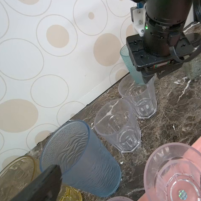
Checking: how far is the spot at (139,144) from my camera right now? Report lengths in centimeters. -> Looks like 31.9 centimeters.
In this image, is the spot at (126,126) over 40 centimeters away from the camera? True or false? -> false
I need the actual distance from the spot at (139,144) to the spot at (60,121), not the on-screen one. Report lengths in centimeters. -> I'd say 31.6 centimeters.
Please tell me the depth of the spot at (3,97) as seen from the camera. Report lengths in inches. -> It's 17.8 inches away.
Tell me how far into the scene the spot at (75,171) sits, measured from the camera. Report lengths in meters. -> Close to 0.206 meters.
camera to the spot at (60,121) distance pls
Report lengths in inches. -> 21.4 inches from the camera.
